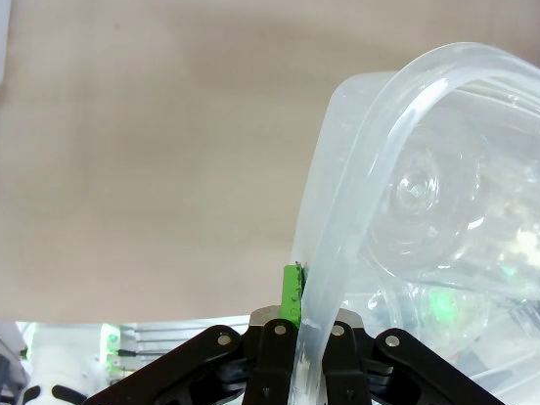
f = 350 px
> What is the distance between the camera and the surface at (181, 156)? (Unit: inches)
13.2 in
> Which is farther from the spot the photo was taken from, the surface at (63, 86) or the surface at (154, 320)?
the surface at (154, 320)
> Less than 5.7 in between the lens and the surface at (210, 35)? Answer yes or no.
no
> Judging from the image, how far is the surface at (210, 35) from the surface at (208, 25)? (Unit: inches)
0.4 in
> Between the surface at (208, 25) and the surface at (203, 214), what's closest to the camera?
the surface at (208, 25)
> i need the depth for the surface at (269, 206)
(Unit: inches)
15.7 in
